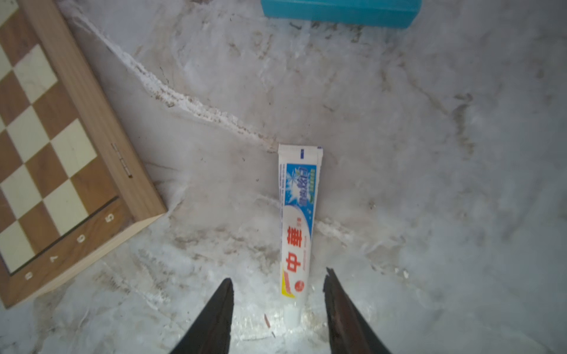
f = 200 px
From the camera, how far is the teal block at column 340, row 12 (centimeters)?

It's 11.8 centimeters away.

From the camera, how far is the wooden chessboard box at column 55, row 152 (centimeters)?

It's 12.4 centimeters away.

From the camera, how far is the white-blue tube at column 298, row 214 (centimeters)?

It's 12.2 centimeters away.

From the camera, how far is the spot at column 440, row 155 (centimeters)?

It's 12.1 centimeters away.

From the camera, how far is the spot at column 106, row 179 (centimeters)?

It's 12.0 centimeters away.

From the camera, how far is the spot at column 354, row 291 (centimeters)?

It's 13.2 centimeters away.

